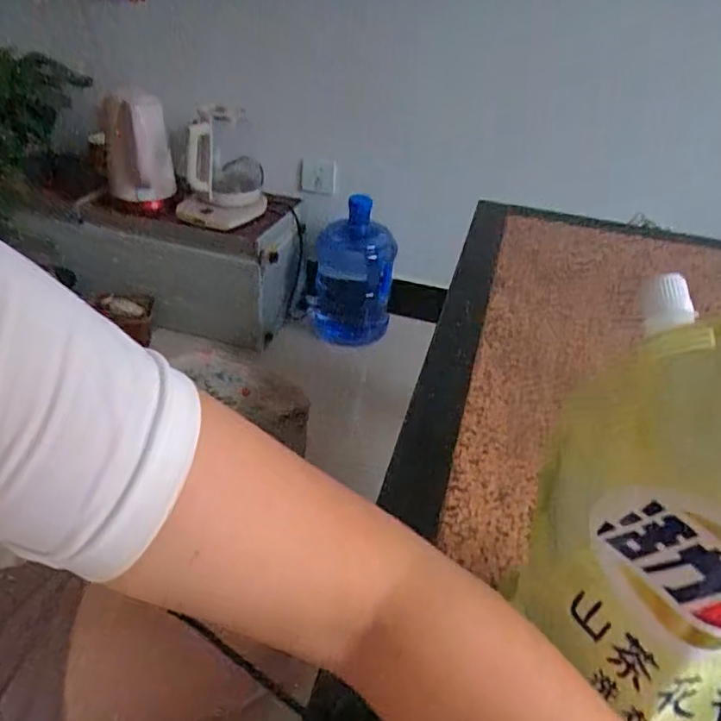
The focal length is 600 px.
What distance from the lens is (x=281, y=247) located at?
1673 mm

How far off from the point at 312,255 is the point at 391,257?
0.980 feet

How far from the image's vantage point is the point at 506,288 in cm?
85.6

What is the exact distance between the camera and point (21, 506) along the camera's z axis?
0.211 metres

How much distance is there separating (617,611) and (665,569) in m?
0.033

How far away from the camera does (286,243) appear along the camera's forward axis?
165.8 cm

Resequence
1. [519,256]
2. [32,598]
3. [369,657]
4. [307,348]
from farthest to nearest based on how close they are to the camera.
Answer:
1. [307,348]
2. [519,256]
3. [32,598]
4. [369,657]

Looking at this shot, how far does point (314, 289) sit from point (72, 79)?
0.824 meters

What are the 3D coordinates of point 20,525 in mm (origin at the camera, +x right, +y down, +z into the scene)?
(-122, 59, 215)

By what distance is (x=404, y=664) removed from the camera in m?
0.256

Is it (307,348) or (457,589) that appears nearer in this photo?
(457,589)

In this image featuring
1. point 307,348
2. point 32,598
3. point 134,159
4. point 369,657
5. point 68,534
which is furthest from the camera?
point 307,348

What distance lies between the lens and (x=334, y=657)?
26.7 centimetres

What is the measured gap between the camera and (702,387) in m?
0.267

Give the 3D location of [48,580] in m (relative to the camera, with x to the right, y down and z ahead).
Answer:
(-0.212, 0.150, 0.409)

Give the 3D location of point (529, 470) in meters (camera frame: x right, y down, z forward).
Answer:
(0.148, 0.096, 0.525)

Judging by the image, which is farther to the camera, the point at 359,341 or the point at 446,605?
the point at 359,341

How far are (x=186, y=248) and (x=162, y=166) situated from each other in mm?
230

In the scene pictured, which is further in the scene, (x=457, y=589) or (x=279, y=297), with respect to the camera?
(x=279, y=297)

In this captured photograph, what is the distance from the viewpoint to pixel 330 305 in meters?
1.777

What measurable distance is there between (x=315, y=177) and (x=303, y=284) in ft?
1.151

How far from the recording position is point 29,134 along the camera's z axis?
1.616m

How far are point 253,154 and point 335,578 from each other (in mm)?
1574
